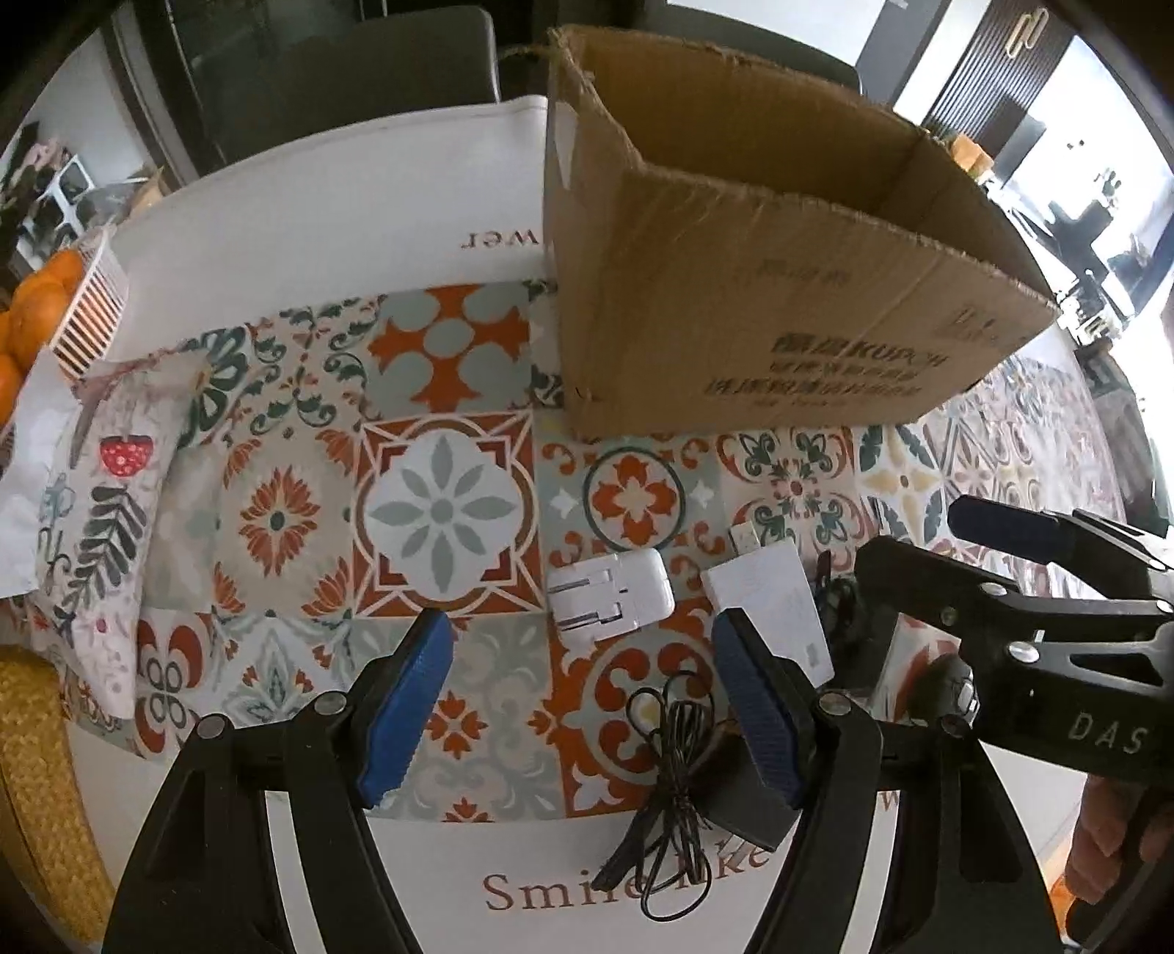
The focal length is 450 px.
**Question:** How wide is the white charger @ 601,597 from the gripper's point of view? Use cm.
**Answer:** 3.0

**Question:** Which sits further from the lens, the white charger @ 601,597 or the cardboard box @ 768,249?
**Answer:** white charger

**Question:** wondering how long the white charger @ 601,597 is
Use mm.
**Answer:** 45

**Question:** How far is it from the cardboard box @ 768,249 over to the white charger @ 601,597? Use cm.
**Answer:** 12.5

